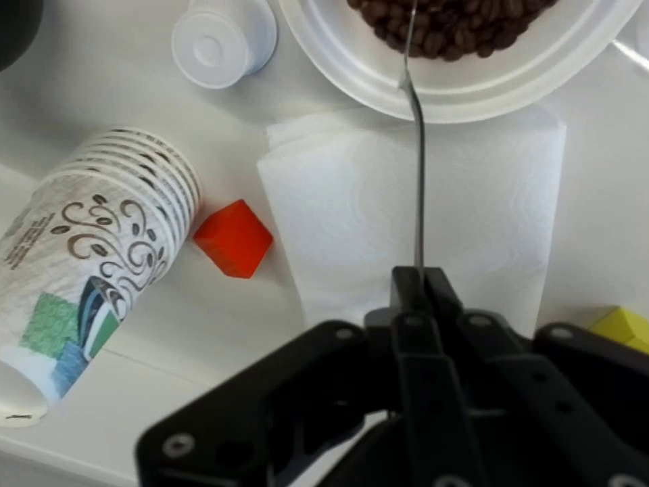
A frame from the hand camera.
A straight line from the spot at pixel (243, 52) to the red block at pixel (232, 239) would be 135 mm long.
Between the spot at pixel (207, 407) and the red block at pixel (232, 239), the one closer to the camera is the spot at pixel (207, 407).
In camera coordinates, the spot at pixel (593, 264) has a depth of 346 mm.
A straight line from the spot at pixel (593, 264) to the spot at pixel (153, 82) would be 316 mm long.
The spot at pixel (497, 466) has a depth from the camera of 83 mm.
